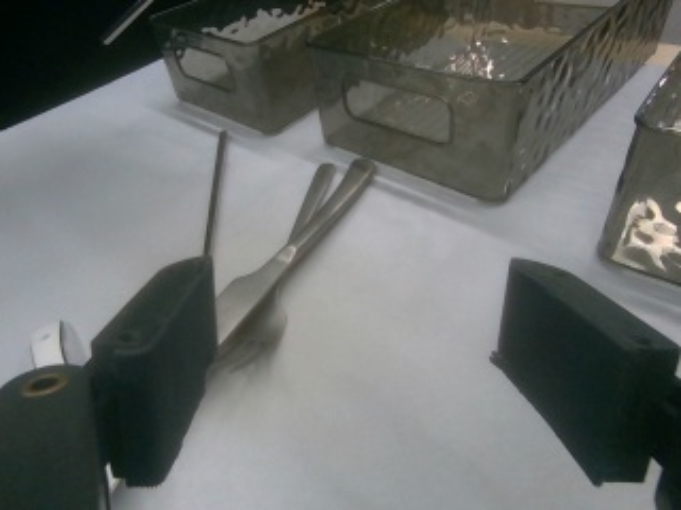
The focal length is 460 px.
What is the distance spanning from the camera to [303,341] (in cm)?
22.7

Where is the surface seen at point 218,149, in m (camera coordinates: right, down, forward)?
(-0.099, -0.085, 0.370)

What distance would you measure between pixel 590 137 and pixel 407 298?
0.190 metres

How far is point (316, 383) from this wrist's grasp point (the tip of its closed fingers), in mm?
111

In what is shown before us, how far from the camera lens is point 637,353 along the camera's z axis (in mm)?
69

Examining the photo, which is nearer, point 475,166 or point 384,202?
point 475,166

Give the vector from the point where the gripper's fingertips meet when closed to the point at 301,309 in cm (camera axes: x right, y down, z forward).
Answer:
(-2.4, 2.2, 13.0)

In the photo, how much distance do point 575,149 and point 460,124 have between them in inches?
4.13

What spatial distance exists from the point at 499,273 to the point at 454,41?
287mm

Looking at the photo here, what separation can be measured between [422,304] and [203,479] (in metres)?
0.128

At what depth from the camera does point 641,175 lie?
20.2 centimetres

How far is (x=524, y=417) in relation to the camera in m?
0.188

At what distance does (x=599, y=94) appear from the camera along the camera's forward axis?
0.328m

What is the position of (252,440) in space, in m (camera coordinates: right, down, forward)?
(-0.037, 0.079, 0.193)

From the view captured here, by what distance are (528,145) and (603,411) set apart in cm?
22.7

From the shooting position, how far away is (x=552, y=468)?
17.4 centimetres

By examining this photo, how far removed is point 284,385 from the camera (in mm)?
211

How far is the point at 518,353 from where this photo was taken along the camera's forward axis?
9.7 cm

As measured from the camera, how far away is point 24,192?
367 mm

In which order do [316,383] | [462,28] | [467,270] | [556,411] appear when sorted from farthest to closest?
[462,28]
[467,270]
[316,383]
[556,411]

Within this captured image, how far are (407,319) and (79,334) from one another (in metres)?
0.179

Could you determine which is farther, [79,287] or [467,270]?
[79,287]

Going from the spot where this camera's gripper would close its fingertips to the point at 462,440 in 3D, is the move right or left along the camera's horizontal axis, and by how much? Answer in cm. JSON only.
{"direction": "right", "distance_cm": 4.5}

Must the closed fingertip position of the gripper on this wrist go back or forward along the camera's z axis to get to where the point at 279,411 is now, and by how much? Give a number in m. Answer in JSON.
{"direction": "forward", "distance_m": 0.089}

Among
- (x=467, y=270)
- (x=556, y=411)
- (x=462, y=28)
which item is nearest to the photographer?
(x=556, y=411)

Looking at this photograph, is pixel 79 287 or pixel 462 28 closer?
pixel 79 287

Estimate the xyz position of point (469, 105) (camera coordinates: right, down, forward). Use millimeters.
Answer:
(68, -80, 250)
